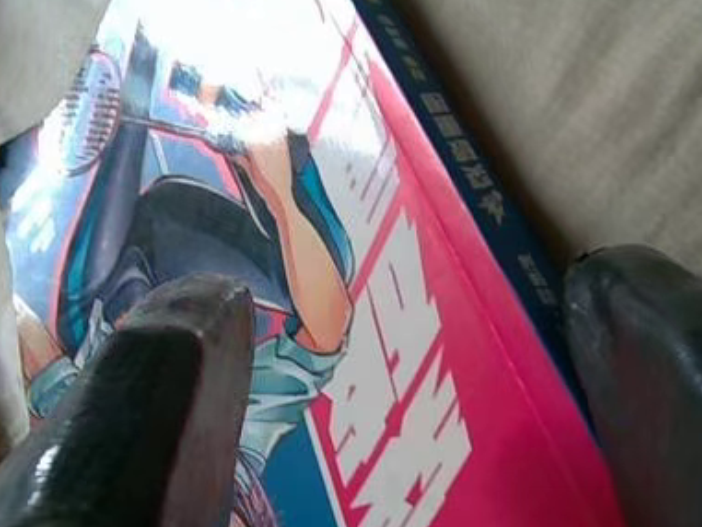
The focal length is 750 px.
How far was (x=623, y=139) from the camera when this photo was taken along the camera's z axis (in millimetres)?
101

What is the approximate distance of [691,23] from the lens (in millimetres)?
96

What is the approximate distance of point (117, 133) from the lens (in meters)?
0.211

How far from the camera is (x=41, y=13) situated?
1.015 feet

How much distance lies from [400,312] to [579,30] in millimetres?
52

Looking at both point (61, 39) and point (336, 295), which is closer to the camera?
point (336, 295)

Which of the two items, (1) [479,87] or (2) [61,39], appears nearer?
(1) [479,87]

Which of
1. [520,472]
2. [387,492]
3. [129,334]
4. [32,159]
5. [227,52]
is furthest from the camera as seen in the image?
[32,159]

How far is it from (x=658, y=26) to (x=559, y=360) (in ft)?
0.159

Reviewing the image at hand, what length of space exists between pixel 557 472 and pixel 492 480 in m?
0.011

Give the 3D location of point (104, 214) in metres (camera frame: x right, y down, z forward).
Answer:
(-0.069, -0.013, 0.211)

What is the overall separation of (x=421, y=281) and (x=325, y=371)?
0.029 m

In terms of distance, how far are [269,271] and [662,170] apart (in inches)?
3.21

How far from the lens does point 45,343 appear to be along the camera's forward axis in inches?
9.36

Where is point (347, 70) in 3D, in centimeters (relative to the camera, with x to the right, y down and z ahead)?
(-0.1, -3.6, 14.0)

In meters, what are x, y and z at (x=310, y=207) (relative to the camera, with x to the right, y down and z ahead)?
(-0.008, -0.011, 0.143)

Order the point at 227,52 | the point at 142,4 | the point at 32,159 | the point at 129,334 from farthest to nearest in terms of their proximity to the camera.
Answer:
1. the point at 32,159
2. the point at 142,4
3. the point at 227,52
4. the point at 129,334

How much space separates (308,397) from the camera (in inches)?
5.42

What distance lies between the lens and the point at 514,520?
9.7cm

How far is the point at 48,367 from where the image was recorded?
23.5 cm

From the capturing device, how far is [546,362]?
9.7 cm

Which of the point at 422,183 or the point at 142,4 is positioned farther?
the point at 142,4

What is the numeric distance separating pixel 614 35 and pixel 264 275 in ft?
0.267
